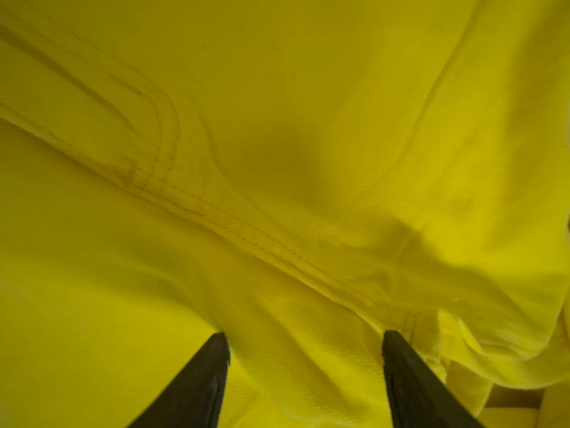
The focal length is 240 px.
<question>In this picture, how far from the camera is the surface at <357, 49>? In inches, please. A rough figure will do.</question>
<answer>4</answer>
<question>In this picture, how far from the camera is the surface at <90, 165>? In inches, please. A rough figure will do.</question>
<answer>4</answer>
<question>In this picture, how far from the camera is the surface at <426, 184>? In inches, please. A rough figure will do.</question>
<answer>5</answer>
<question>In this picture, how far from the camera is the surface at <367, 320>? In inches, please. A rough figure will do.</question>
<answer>5</answer>
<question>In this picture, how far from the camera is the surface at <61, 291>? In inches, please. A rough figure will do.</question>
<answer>4</answer>
